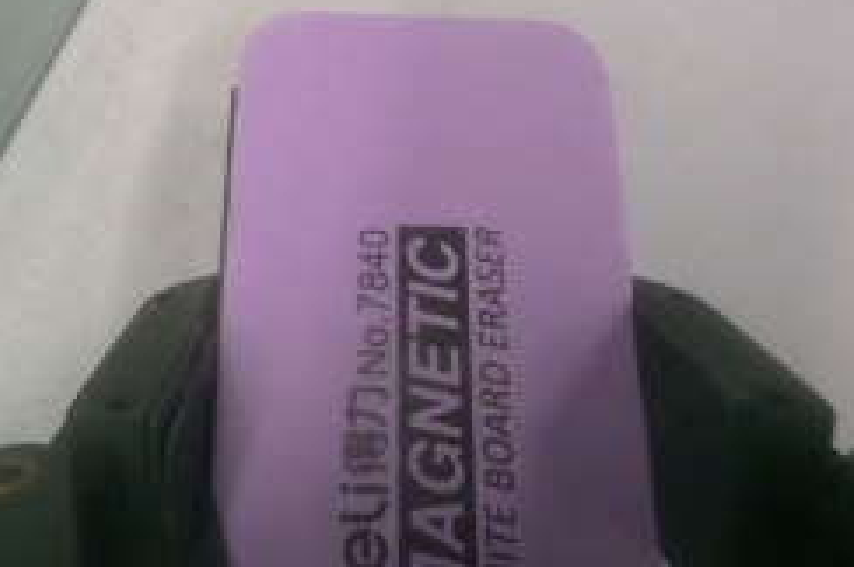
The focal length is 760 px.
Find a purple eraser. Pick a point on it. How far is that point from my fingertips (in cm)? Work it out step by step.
Where the fingertips would meet: at (408, 337), depth ≈ 11.4 cm
Purple eraser: at (432, 488), depth ≈ 7.6 cm
Ahead = object depth - fingertip depth = 7.6 - 11.4 = -3.8 cm
Right of the fingertips ≈ -0.1 cm
Down from the fingertips ≈ 1.3 cm
Distance = sqrt(ahead^2 + right^2 + down^2) = sqrt((-3.8)^2 + (-0.1)^2 + 1.3^2) = 4.0 cm
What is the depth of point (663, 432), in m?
0.08
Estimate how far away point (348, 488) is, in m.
0.07
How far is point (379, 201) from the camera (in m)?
0.08
